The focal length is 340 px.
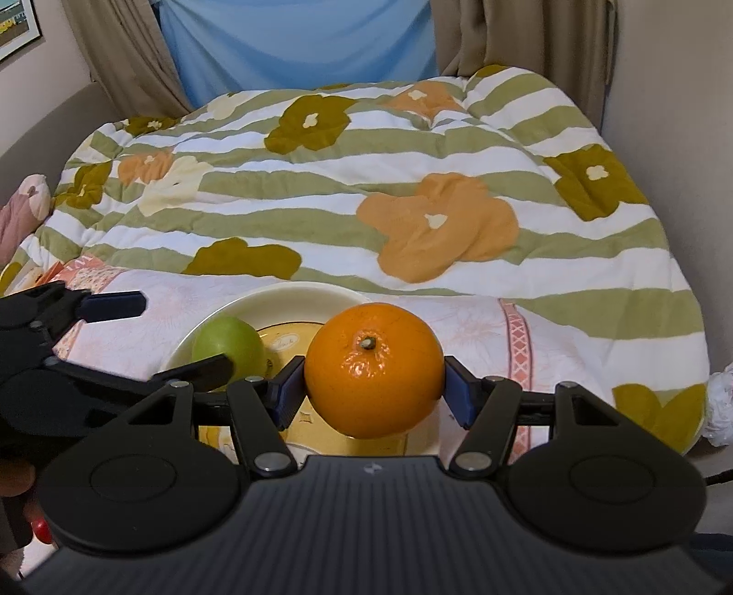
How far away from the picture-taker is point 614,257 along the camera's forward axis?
432 millimetres

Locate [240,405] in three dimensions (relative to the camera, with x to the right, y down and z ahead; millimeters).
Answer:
(-34, 31, 80)

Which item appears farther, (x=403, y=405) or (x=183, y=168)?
(x=183, y=168)

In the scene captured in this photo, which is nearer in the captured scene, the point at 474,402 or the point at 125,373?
the point at 474,402

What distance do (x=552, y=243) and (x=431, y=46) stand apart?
101.4 centimetres

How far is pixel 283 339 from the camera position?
0.817 ft

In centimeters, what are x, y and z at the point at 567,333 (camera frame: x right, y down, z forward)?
(15.6, 4.0, 23.8)

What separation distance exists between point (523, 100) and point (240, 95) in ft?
3.026

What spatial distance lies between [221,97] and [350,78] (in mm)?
521

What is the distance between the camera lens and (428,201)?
1.977 feet

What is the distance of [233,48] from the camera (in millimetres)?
1114

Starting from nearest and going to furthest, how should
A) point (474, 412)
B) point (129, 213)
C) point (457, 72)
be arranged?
1. point (474, 412)
2. point (129, 213)
3. point (457, 72)

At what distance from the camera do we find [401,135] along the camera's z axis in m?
0.673

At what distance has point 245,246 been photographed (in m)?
0.611

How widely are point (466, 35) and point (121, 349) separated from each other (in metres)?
1.084

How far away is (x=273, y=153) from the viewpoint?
0.791 metres

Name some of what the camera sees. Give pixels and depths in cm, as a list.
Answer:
- striped floral quilt (367, 183): 65.8 cm
- apple (227, 343): 20.0 cm

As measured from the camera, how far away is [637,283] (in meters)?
0.387
